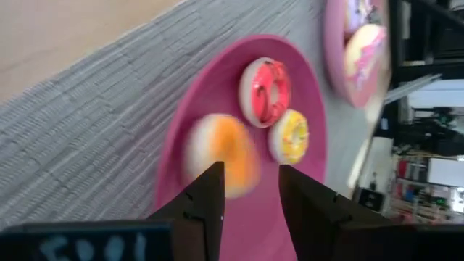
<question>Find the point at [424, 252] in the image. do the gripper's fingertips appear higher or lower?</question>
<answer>higher</answer>
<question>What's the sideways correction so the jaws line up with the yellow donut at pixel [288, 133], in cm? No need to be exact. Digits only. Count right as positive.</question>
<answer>4</answer>
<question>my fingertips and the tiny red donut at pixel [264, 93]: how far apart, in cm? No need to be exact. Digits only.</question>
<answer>8</answer>
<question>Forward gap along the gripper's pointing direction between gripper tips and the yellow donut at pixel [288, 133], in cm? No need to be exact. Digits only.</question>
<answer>10</answer>
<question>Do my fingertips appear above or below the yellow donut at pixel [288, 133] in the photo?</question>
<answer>below</answer>
